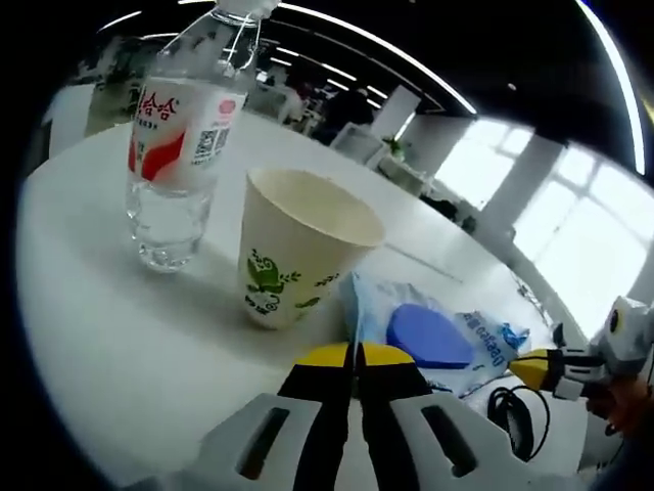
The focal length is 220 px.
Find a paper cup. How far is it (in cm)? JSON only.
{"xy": [308, 230], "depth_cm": 7.7}
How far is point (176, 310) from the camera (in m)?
0.09
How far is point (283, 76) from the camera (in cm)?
210.1
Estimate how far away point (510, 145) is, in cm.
240.2
